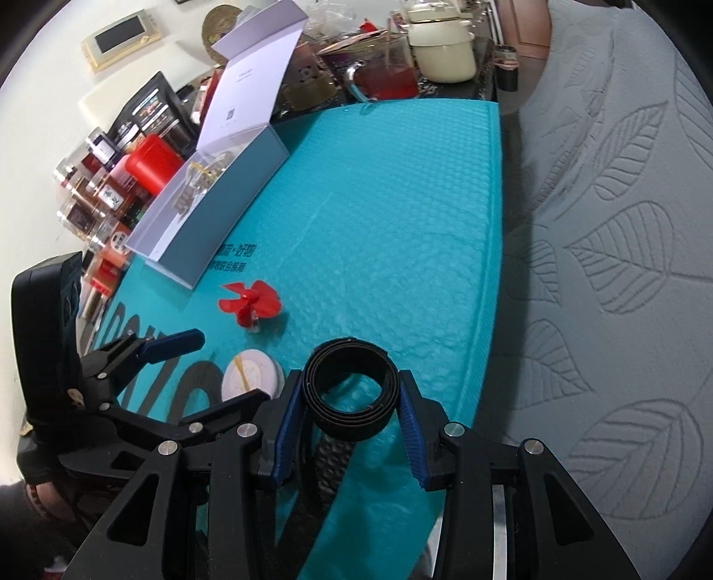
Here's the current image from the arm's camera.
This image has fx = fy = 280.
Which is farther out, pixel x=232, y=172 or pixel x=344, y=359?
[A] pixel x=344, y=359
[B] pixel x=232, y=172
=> [B] pixel x=232, y=172
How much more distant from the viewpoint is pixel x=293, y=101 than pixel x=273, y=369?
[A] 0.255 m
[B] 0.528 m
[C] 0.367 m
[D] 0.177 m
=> [A] 0.255 m
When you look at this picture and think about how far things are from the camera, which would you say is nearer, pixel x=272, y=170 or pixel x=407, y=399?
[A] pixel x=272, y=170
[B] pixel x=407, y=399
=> [B] pixel x=407, y=399
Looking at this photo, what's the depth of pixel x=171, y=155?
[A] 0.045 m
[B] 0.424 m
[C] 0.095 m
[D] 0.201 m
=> [B] 0.424 m
